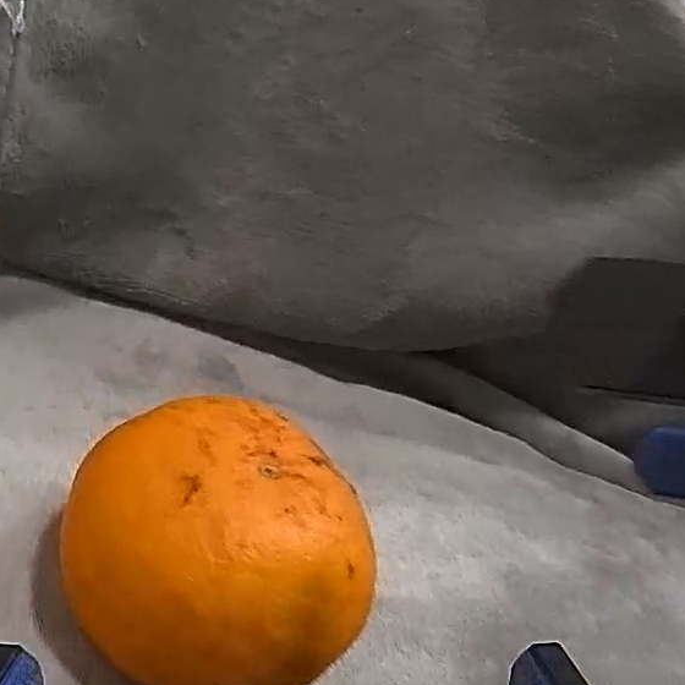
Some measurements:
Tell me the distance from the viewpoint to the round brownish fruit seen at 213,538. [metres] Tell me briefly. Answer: Roughly 0.141 m.
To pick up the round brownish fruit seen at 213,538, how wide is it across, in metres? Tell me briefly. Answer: Probably around 0.067 m.
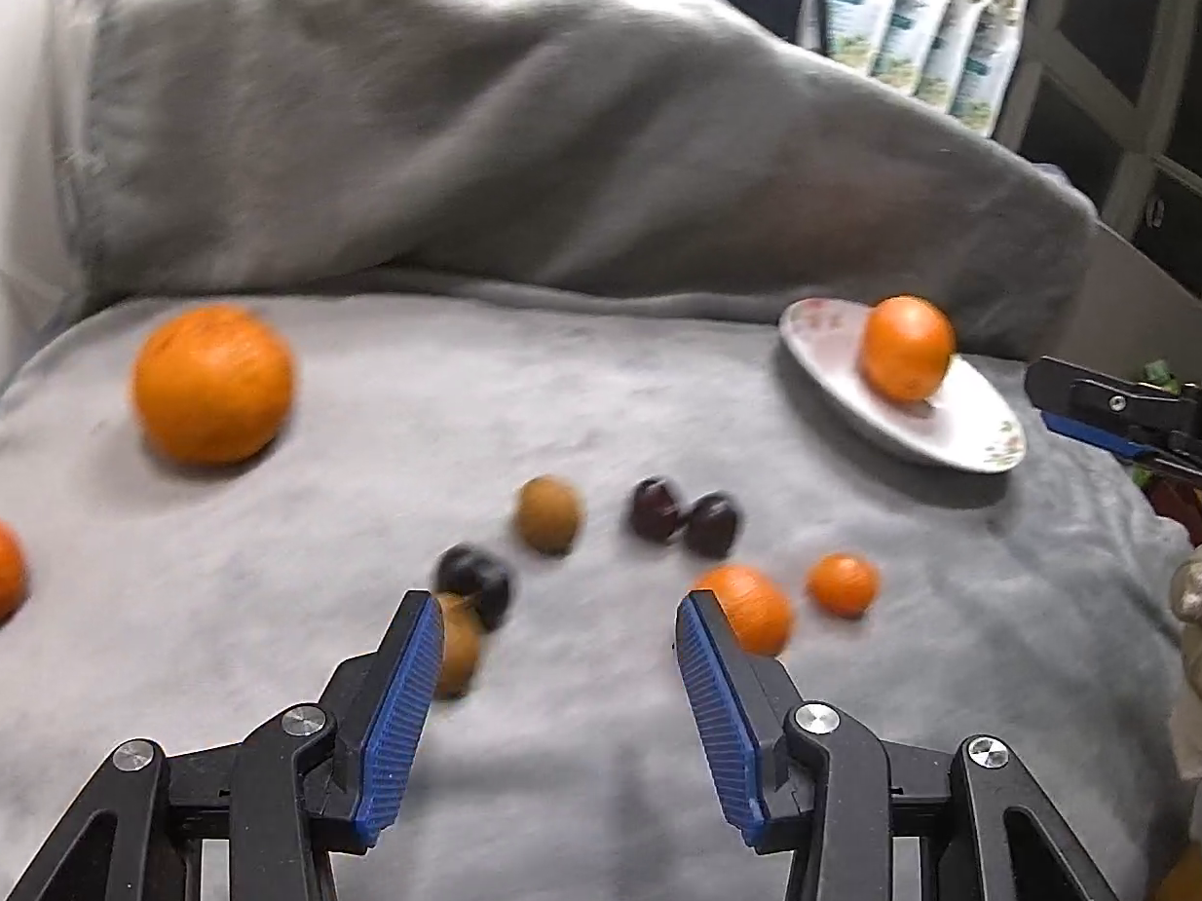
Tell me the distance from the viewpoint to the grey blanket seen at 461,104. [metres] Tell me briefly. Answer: Roughly 0.274 m.
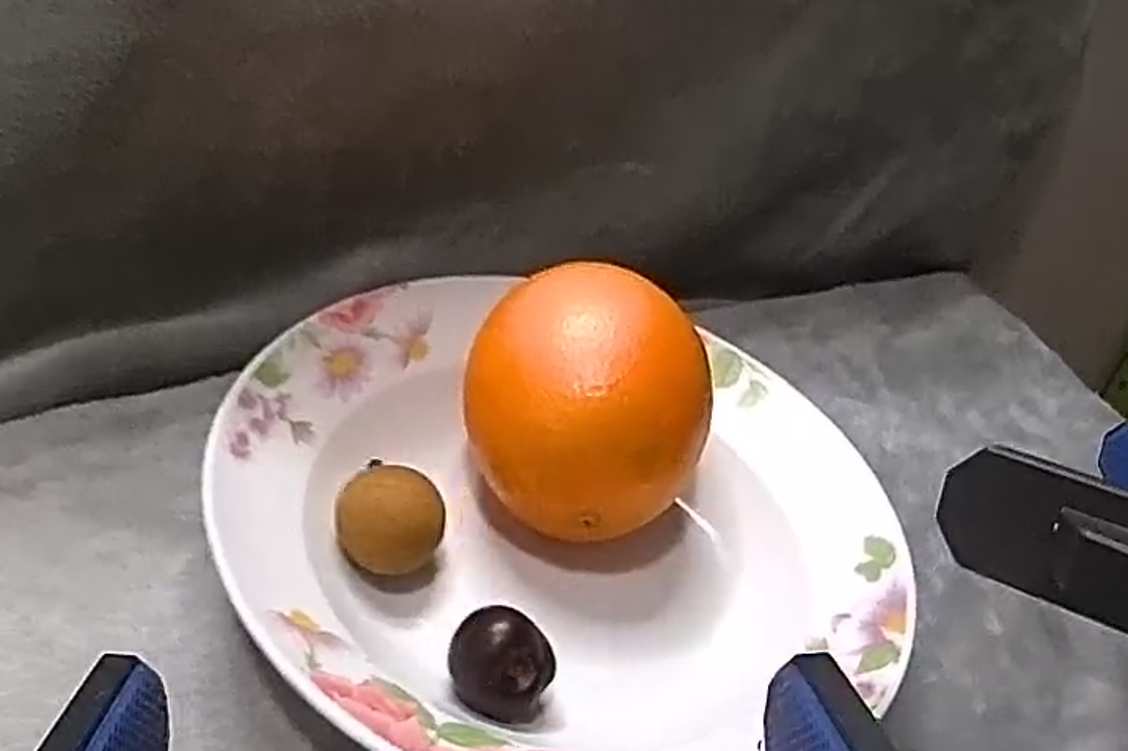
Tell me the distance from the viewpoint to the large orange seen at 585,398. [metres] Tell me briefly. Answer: Roughly 0.220 m.
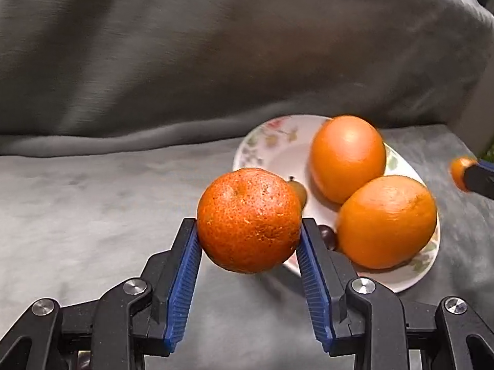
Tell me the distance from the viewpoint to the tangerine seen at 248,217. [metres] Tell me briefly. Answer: Roughly 0.100 m.
